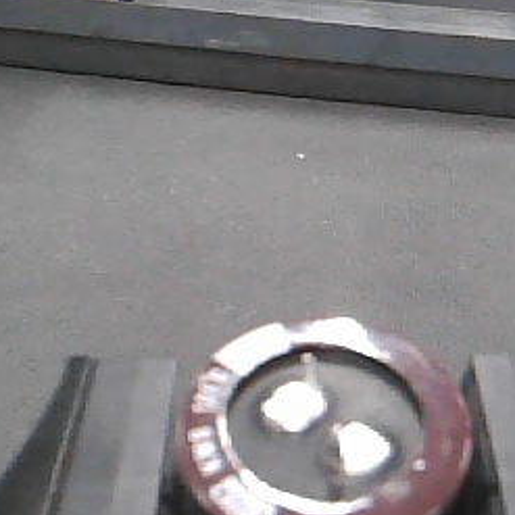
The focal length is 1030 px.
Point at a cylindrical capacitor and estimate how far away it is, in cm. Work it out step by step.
Location: (326, 436)
Endpoints: (186, 502), (457, 502)
Apparent span = 457 − 186 = 271 px
Actual span ≈ 2.4 cm
Depth = focal length × actual span / apparent span = 1030 × 2.4 / 271 = 9.1 cm
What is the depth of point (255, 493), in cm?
9.0
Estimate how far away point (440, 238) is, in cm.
75.5
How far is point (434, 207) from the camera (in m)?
0.795
